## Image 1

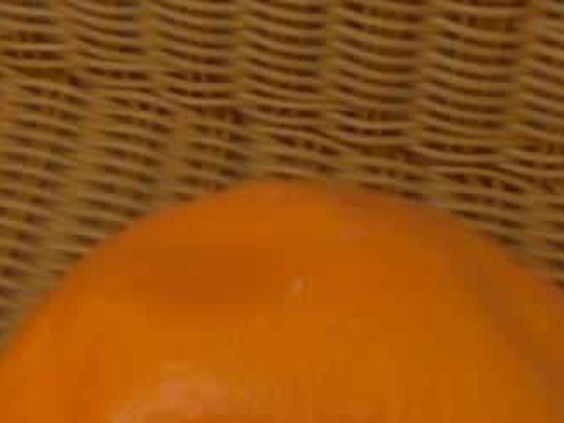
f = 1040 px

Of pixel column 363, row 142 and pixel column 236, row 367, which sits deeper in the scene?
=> Pixel column 363, row 142
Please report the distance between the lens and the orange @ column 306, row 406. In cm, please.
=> 8.1 centimetres
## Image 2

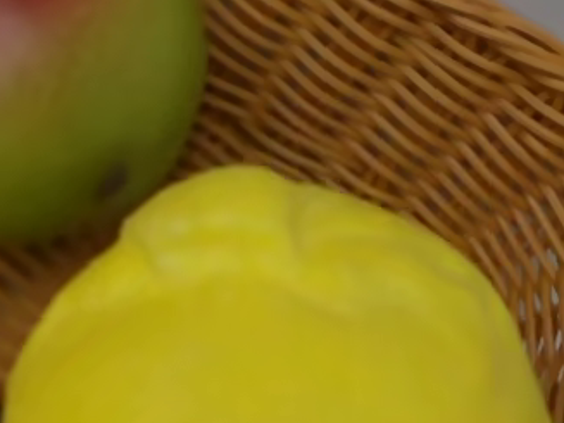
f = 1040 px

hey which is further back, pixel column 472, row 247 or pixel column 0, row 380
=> Pixel column 472, row 247
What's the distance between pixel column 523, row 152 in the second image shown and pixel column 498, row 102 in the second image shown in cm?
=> 1.4 centimetres
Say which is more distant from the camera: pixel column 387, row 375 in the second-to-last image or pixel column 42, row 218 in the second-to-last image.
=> Pixel column 42, row 218 in the second-to-last image
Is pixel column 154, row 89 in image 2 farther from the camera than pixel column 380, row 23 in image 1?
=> No
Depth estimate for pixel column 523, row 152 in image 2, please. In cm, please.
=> 24.1 centimetres
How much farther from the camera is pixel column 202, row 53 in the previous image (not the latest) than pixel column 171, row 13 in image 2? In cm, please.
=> 8.1 centimetres
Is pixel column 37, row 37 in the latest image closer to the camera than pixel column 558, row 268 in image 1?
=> Yes
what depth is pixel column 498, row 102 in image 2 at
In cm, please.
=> 23.7 centimetres
